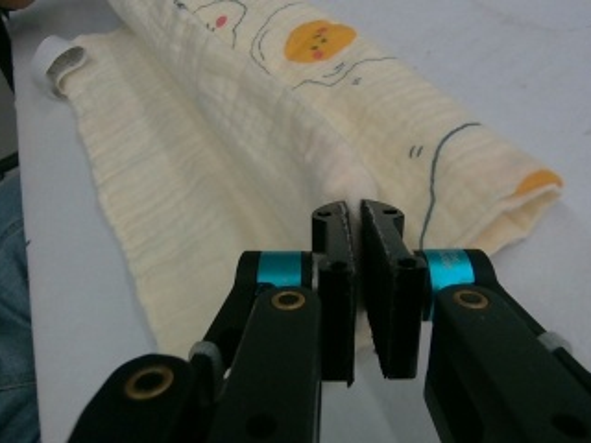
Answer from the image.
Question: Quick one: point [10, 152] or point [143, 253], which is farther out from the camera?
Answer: point [10, 152]

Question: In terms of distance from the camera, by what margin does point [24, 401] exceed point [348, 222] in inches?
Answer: 6 inches

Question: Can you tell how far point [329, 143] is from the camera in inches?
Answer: 5 inches

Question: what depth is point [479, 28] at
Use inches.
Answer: 8 inches

